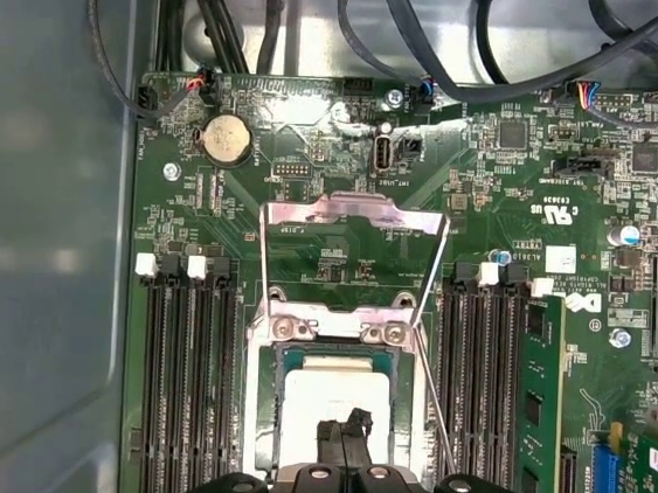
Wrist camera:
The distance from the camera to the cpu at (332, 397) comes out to 189 mm.
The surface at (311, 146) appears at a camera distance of 200 mm.
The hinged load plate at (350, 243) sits 200 mm from the camera.
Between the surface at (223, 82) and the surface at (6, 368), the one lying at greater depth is the surface at (223, 82).
